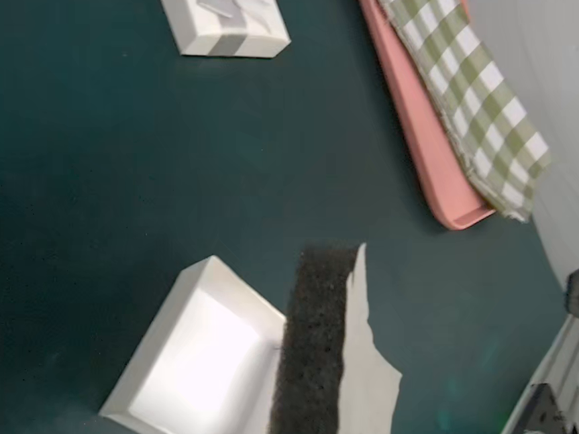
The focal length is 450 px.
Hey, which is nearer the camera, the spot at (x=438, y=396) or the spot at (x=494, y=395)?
the spot at (x=438, y=396)

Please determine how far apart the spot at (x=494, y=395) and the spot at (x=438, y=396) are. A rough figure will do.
9 centimetres

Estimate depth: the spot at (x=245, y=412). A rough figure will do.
22 centimetres

